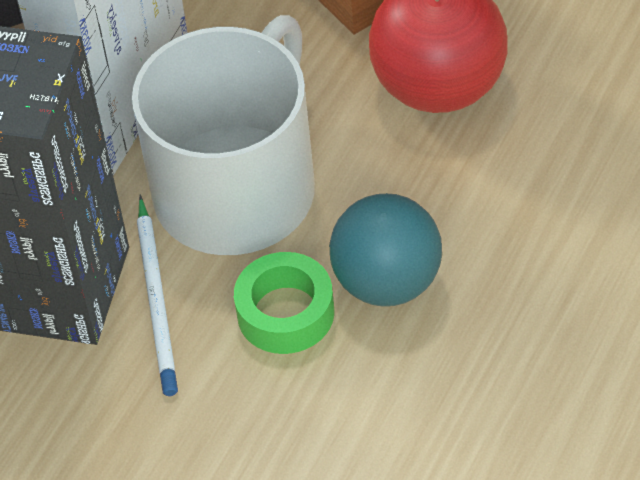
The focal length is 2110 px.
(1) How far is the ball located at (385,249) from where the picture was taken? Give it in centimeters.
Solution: 103.1 cm
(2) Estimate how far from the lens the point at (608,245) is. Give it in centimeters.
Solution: 108.7 cm
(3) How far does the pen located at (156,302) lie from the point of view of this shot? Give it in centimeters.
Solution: 107.4 cm
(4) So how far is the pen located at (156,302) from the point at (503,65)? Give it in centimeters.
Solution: 22.5 cm
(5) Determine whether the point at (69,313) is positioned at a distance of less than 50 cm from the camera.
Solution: No
